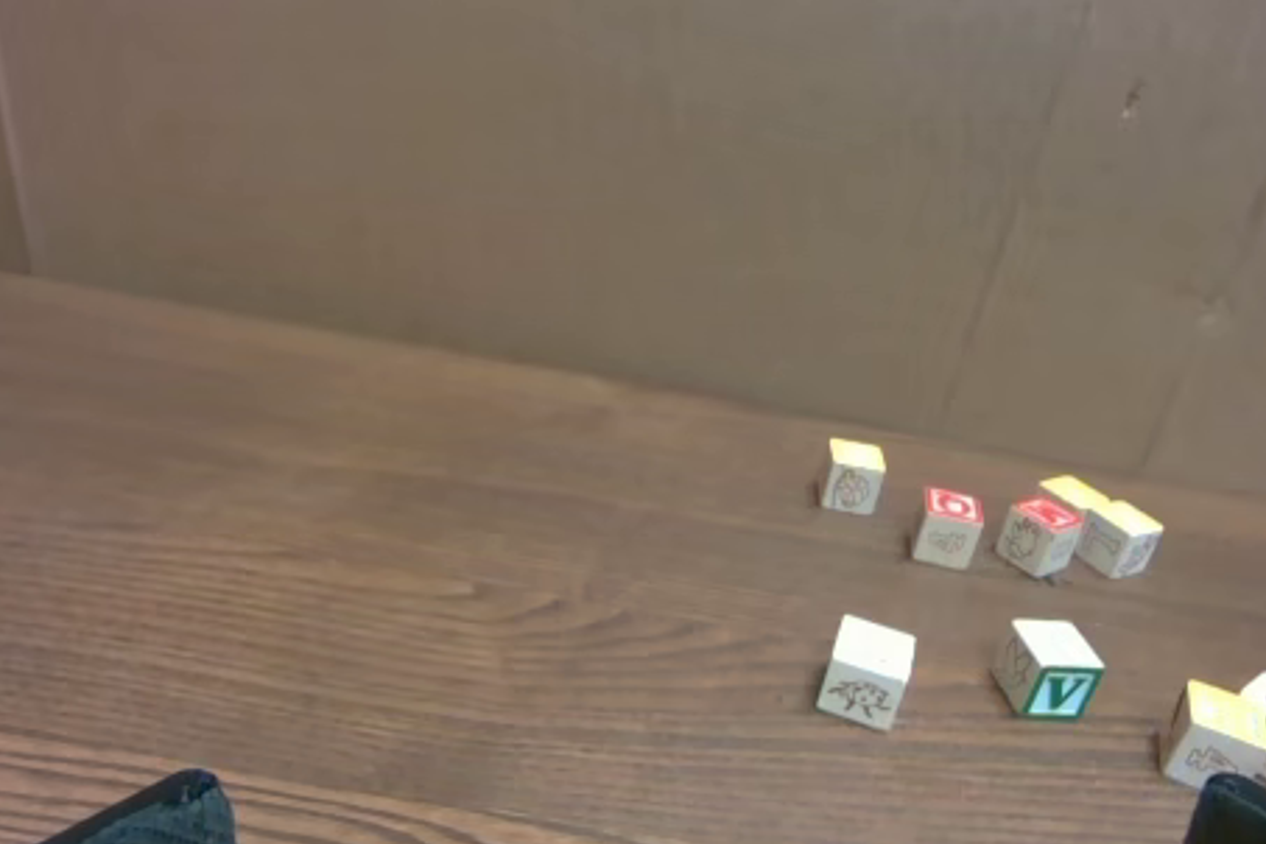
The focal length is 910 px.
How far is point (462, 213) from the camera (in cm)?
57.4
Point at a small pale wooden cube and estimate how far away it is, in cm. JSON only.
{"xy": [876, 649], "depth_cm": 35.5}
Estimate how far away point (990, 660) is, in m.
0.41
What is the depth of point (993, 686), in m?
0.40
